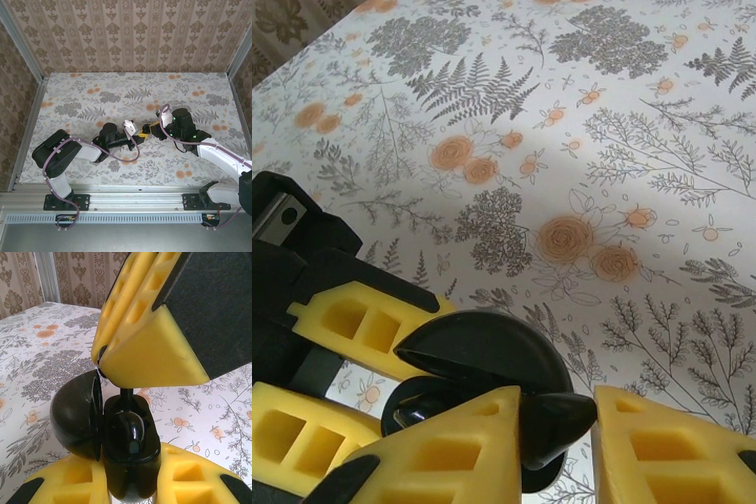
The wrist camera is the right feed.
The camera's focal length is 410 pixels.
Which way should the end effector shift to line up with the open charging case seen at column 475, row 355, left or right? Left.
Need depth of the earbud seen at column 549, row 427 from the camera. Round it. 3 inches.
